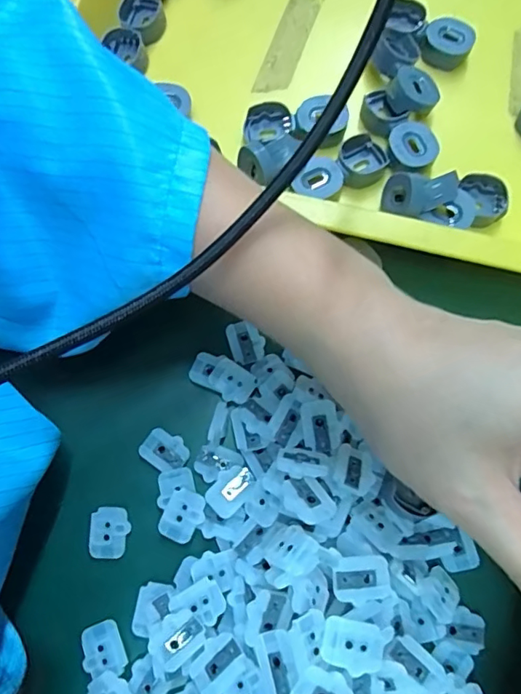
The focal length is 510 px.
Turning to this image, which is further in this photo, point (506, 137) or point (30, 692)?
point (506, 137)

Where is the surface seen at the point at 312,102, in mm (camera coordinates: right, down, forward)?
(29, -134, 279)

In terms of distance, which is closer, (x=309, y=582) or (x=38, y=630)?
(x=309, y=582)

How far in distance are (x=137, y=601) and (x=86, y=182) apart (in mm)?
172

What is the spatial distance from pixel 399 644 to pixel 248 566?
0.07 metres

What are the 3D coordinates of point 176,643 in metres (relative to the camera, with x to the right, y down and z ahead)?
(-0.033, 0.118, 0.203)

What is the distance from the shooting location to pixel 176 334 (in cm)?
26.0

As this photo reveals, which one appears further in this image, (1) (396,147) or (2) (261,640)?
(1) (396,147)

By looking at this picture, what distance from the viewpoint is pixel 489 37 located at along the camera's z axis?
310mm

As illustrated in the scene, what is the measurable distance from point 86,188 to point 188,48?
0.17 meters

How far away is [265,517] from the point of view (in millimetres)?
220

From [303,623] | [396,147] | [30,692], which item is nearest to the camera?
[303,623]

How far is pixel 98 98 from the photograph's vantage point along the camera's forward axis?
0.18 m

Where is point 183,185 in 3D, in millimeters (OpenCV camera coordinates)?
(-27, -56, 179)

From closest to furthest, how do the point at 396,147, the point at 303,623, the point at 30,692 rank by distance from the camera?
1. the point at 303,623
2. the point at 30,692
3. the point at 396,147

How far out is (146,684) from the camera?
0.21 meters

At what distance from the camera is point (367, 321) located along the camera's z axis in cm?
16.5

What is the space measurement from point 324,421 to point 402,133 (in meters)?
0.17

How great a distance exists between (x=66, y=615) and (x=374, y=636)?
132 millimetres

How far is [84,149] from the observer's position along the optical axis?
17.8 centimetres

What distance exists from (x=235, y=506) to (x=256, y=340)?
8.0 centimetres

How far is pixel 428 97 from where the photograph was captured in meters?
0.28

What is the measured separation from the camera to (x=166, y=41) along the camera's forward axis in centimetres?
30.9
